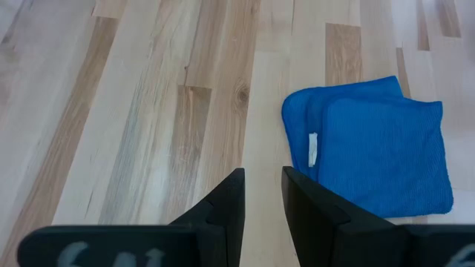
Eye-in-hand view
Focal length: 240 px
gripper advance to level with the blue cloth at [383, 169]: 12.2 centimeters
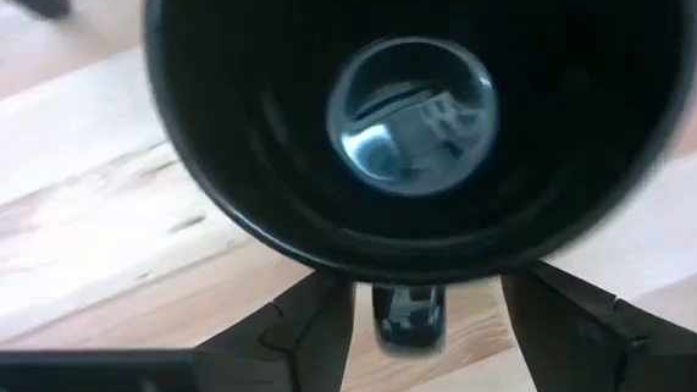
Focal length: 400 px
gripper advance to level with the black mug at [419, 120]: 5.5 centimeters
